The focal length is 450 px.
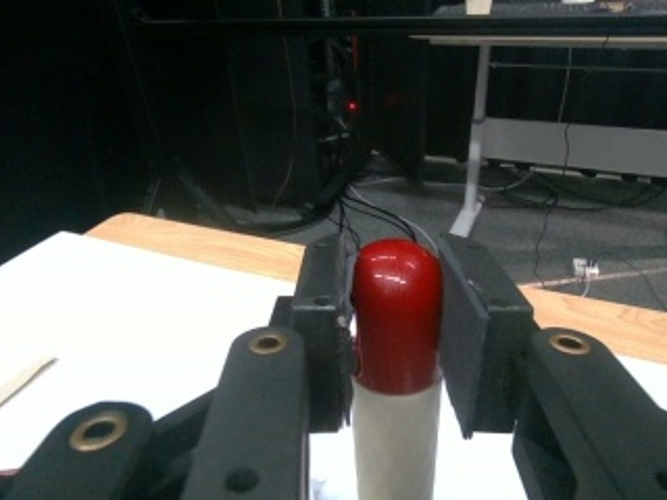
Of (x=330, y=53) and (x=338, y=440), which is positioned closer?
(x=338, y=440)

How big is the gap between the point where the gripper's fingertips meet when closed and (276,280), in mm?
396

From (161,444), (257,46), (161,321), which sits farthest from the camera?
(257,46)

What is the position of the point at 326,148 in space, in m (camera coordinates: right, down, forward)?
(-0.028, -0.427, 1.918)

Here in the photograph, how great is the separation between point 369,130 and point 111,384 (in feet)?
6.47

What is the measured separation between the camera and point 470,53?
1893mm

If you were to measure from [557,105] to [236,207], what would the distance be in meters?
1.32

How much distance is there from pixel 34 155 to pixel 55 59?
0.856 ft

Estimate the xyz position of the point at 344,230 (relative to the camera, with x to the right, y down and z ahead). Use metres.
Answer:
(0.049, -0.079, 1.826)

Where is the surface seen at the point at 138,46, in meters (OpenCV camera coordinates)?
(-0.575, -0.602, 1.351)

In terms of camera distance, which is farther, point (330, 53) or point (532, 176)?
point (532, 176)

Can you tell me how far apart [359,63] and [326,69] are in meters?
0.22

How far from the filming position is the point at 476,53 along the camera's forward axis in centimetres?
188.7

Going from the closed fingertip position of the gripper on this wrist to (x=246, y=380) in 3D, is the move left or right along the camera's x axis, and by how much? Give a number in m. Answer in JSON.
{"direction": "left", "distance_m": 0.024}

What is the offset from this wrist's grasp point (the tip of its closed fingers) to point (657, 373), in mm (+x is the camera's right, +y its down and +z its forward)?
(250, 94, 244)

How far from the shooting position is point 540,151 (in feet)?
5.28

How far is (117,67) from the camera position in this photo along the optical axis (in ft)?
4.53

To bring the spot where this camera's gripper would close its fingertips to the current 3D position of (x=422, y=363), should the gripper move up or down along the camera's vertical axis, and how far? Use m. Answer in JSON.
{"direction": "down", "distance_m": 0.018}

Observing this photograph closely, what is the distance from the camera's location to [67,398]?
1.258ft

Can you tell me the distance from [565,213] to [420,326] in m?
1.95

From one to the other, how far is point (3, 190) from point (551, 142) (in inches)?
65.84

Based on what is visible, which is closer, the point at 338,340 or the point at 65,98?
the point at 338,340

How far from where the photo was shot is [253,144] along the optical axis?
1644mm

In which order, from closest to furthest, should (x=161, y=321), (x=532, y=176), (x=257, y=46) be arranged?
(x=161, y=321)
(x=257, y=46)
(x=532, y=176)

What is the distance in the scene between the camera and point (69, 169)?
51.83 inches

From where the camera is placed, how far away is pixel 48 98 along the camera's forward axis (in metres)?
1.22

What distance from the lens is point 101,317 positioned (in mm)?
469
